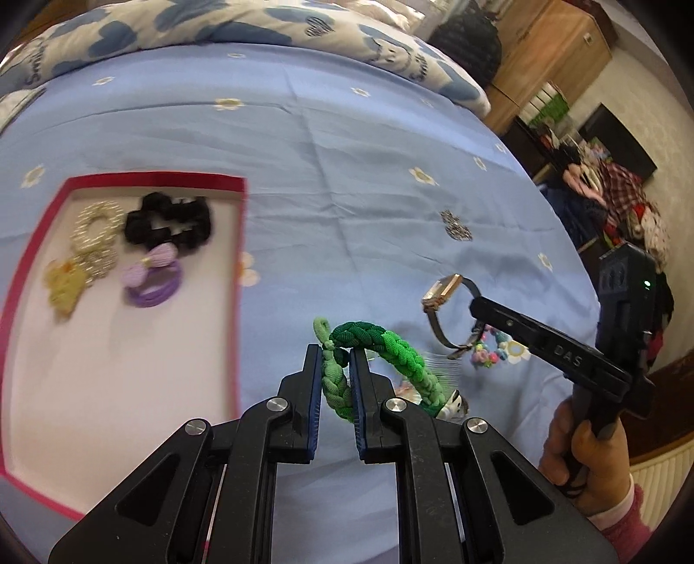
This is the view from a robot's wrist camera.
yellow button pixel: Not found
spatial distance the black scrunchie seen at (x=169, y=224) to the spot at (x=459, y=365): 0.31 meters
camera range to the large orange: No large orange in view
